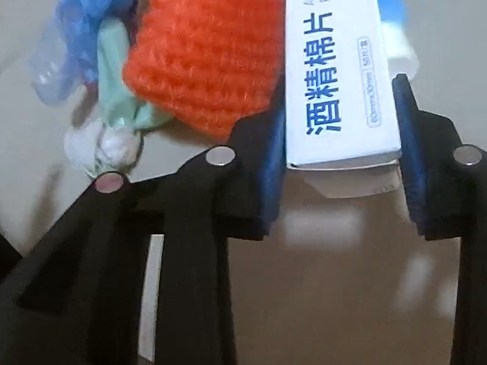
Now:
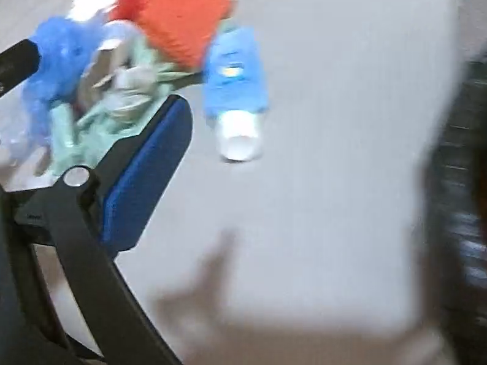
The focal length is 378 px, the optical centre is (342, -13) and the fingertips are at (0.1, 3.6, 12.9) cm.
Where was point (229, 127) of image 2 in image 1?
[388, 45]
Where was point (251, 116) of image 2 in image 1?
[401, 32]
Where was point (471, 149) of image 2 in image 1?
out of view
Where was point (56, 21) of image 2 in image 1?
out of view
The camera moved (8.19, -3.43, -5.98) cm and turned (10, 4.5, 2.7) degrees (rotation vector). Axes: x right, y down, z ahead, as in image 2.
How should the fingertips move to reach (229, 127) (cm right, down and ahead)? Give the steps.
In image 1: (388, 45)
Lens distortion: too large to triangulate
Estimated depth ~ 23.4 cm
Right of the camera ~ -7.7 cm
Down from the camera ~ 9.4 cm
Offset = (right, down, depth) - fingertips = (-7.7, 9.4, 23.4) - (0.1, 3.6, 12.9) = (-7.8, 5.8, 10.5) cm
Between the fingers? no
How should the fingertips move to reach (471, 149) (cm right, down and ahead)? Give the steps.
In image 1: out of view, so can't triangulate
Estimated depth ~ 19.3 cm
Right of the camera ~ 7.3 cm
Down from the camera ~ 9.2 cm
Offset = (right, down, depth) - fingertips = (7.3, 9.2, 19.3) - (0.1, 3.6, 12.9) = (7.2, 5.6, 6.4) cm
Between the fingers? no
